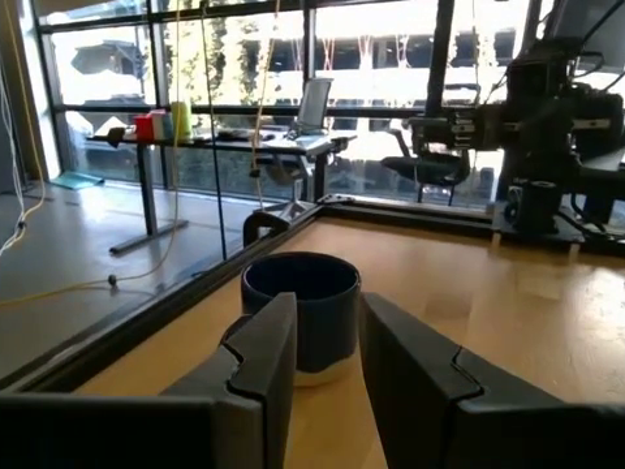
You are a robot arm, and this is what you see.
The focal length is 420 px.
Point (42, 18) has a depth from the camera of 3.831 m.
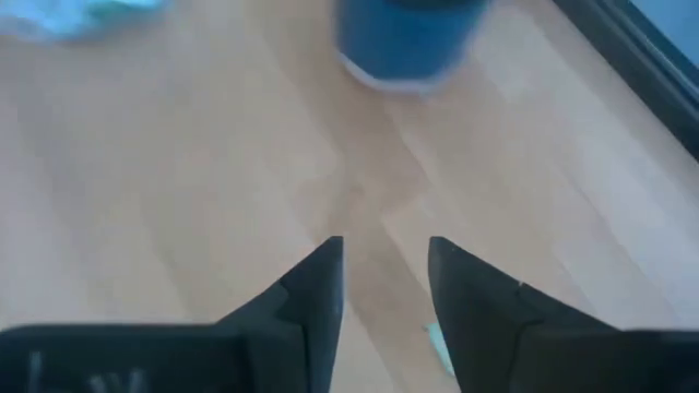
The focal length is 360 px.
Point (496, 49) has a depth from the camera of 0.283 m.
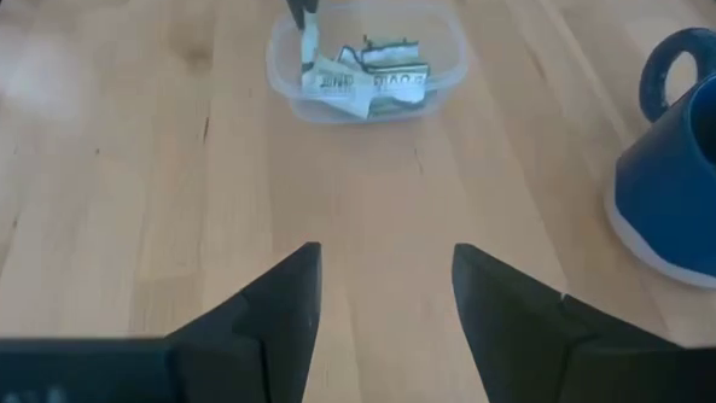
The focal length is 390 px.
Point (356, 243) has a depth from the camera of 0.260 m.
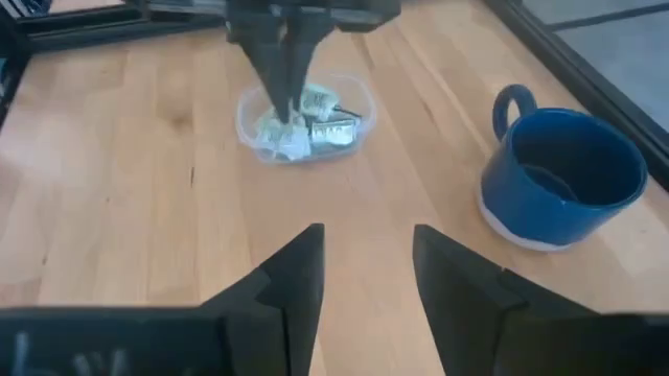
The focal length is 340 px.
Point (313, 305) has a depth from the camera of 0.083 m.
